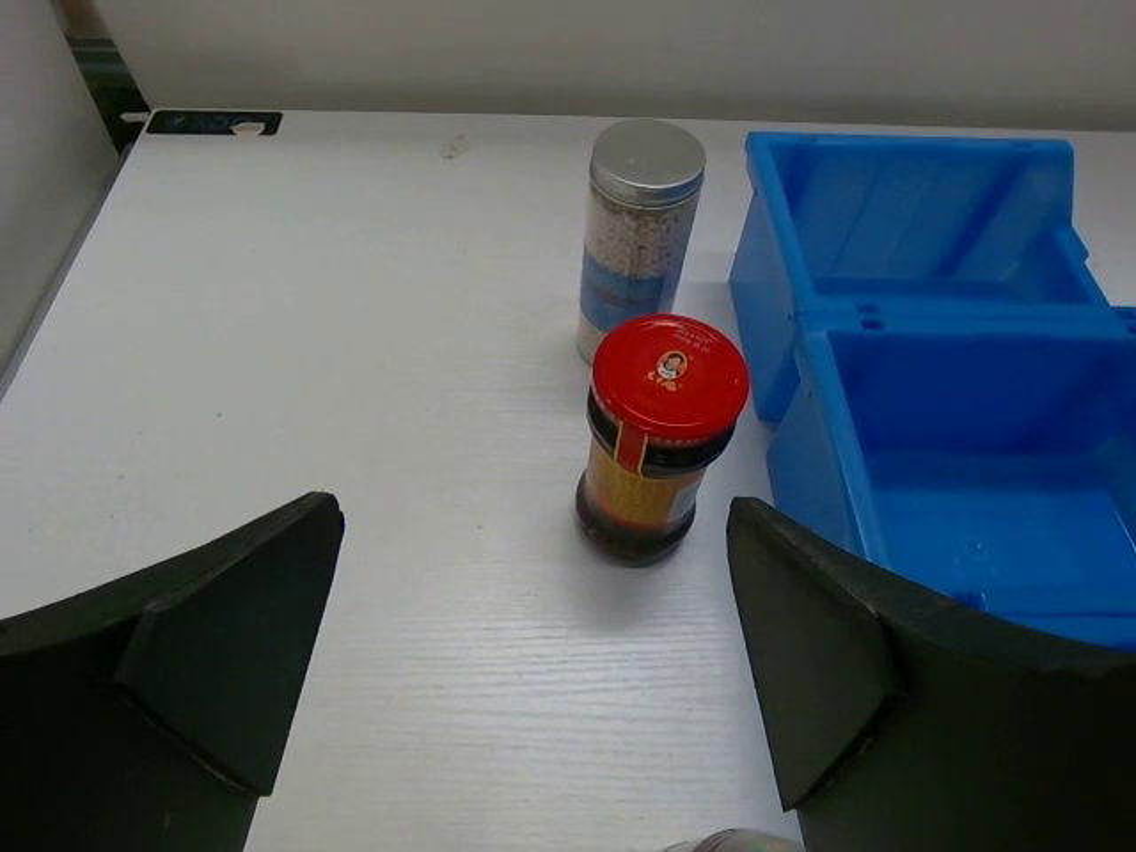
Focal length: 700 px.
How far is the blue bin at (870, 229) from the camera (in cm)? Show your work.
True span ≈ 23.0 cm
Edge pixels: (732, 284), (1071, 207)
Span in the image = √((1071 - 732)² + (284 - 207)²) = 348 px
Depth = focal length · true span / span in the image = 700 · 23.0 / 348 = 46.3 cm
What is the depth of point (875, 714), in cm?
7.9
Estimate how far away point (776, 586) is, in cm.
11.4
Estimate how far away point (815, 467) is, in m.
0.34
